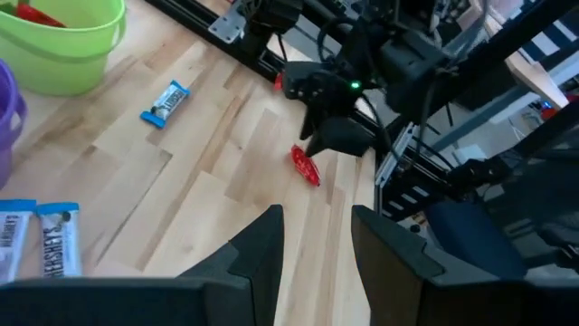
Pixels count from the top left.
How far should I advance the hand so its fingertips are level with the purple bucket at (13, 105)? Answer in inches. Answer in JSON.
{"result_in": 5.3}
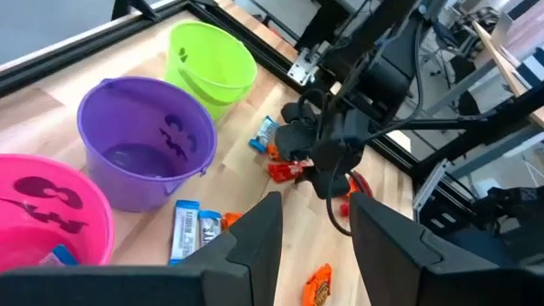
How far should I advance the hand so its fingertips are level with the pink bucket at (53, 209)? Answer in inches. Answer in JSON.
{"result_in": 6.4}
